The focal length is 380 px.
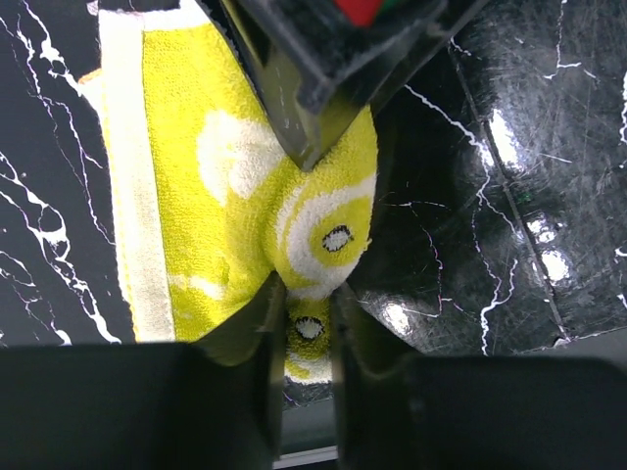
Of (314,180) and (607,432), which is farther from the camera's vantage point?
(314,180)

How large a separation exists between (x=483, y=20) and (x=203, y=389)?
129 mm

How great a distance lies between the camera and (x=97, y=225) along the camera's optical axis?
0.187 m

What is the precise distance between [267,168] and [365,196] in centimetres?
3.0

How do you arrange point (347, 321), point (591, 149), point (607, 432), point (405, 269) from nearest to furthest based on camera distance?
point (607, 432)
point (347, 321)
point (591, 149)
point (405, 269)

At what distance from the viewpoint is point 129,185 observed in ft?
0.485

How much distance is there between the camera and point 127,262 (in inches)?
6.08

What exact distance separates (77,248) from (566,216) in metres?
0.218

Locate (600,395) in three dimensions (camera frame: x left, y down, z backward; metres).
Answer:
(-0.024, 0.013, -0.032)

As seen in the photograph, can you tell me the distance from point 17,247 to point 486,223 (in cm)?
23.7

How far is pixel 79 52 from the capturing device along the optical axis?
0.524ft

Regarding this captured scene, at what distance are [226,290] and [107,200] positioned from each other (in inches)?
3.18

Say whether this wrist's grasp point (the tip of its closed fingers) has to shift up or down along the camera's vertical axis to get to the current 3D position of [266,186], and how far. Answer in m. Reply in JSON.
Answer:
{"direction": "up", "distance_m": 0.035}

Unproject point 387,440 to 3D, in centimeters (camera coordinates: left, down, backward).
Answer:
(-1.0, 2.8, -5.3)

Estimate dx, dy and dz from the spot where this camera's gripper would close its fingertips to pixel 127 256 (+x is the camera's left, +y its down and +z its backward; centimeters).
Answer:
(7.4, -1.2, -0.5)

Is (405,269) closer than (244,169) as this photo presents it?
No

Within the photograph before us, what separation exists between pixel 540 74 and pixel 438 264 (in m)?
0.071

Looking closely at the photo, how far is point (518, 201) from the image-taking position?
13.0 cm

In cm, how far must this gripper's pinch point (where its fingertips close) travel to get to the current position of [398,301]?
3.6

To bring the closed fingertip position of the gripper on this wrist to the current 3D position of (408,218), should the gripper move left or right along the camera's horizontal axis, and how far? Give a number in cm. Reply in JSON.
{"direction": "right", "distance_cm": 3.7}

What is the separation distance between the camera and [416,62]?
3.54 inches

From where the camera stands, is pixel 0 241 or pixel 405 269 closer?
pixel 405 269

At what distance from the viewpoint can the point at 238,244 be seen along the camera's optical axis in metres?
0.125

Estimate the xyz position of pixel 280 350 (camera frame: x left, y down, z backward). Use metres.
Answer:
(0.009, 0.030, -0.104)

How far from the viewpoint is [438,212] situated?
139 millimetres

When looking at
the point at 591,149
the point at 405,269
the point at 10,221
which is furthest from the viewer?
the point at 10,221

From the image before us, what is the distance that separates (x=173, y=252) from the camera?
15.3 cm
